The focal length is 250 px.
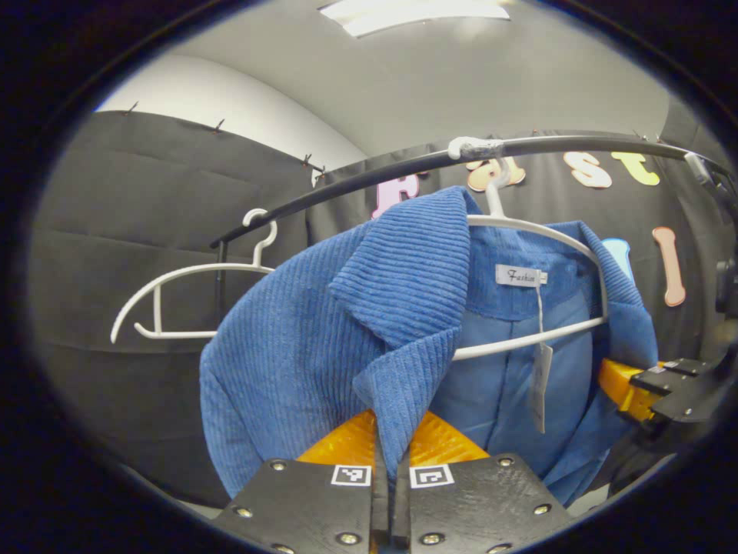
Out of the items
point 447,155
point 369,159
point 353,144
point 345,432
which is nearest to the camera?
point 345,432

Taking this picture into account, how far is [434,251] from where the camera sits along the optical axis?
11.8cm

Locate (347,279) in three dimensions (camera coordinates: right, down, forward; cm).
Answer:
(-1.0, 0.1, 11.7)

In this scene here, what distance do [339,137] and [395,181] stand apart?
5.389ft

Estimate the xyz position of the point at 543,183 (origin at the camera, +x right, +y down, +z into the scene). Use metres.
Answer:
(0.634, -0.399, 0.679)

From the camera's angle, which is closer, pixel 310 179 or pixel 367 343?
pixel 367 343

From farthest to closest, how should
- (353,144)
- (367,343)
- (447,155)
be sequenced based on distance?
1. (353,144)
2. (447,155)
3. (367,343)

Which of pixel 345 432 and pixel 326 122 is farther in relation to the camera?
pixel 326 122

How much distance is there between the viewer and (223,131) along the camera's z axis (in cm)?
85.1

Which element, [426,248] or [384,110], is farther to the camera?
[384,110]

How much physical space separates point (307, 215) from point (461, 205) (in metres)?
1.166

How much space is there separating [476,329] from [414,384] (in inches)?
3.56

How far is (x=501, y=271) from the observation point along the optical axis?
17.0 cm

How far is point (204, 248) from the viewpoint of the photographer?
78.5 cm

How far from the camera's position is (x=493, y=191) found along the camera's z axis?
0.542ft

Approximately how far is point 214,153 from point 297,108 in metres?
1.335

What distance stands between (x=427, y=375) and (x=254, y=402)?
0.312ft

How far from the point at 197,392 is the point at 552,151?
113.0 centimetres

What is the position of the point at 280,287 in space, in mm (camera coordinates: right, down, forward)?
(-47, 6, 126)

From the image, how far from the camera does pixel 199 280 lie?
75.6cm

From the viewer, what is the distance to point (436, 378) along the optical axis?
0.330 ft

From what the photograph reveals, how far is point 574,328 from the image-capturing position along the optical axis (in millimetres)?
151

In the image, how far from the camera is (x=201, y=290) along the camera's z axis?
753 mm
